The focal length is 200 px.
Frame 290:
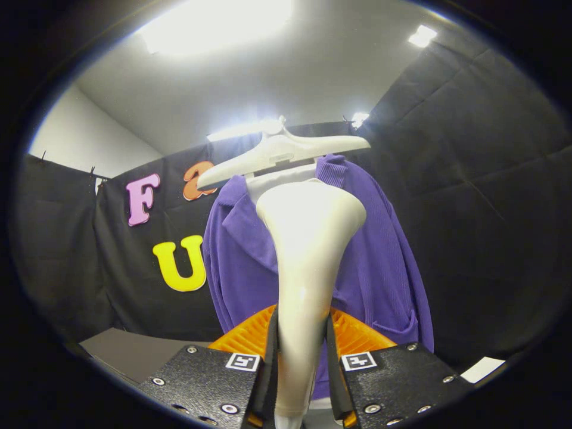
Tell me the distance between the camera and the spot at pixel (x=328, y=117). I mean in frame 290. About 287.5 cm.
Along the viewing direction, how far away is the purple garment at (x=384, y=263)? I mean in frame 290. About 25.6 cm.
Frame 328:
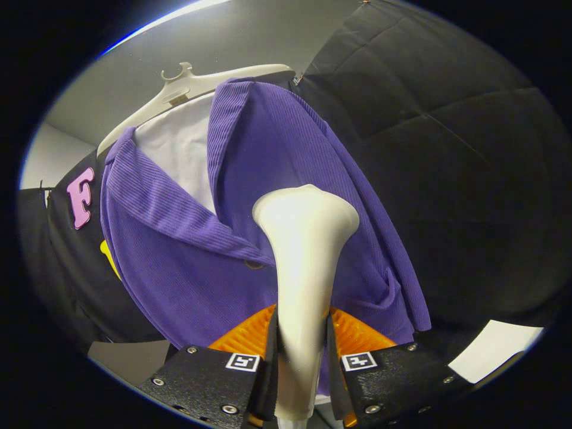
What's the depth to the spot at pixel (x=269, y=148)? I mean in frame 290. About 36.6 cm.
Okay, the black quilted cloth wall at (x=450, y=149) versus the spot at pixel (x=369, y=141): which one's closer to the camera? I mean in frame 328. The black quilted cloth wall at (x=450, y=149).
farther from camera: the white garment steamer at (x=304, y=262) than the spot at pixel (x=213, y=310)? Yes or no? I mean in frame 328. No.
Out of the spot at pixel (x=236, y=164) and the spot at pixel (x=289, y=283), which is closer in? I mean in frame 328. The spot at pixel (x=289, y=283).
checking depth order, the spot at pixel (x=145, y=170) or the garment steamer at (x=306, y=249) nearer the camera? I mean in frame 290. The garment steamer at (x=306, y=249).
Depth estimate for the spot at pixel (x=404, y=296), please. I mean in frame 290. About 23.7 cm.
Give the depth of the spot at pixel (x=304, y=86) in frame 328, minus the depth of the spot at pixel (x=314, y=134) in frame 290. -23.8 cm.
